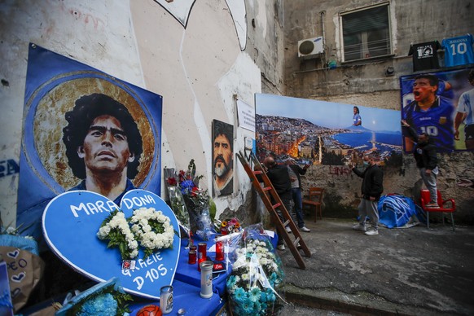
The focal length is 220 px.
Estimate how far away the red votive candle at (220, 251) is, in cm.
228.7
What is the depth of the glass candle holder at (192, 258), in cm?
218.6
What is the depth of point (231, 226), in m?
3.145
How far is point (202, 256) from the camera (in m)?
2.225
